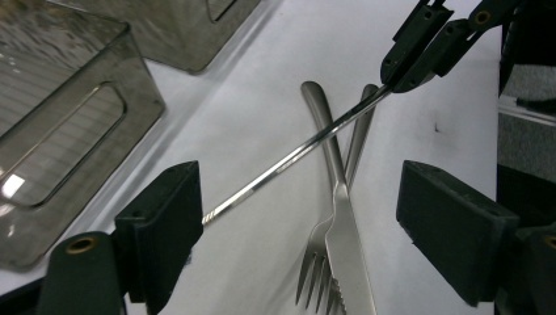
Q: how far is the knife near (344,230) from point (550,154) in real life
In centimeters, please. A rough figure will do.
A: Straight-line distance, point (550,154) to the knife near (344,230): 111 centimeters.
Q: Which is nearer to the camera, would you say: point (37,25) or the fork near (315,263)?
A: When point (37,25) and the fork near (315,263) are compared by distance to the camera, the closer is the fork near (315,263).
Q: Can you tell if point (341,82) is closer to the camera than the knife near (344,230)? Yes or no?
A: No
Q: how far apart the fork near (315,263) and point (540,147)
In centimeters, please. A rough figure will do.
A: The actual distance between the fork near (315,263) and point (540,147) is close to 112 centimeters.
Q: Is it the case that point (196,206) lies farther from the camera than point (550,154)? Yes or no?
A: No
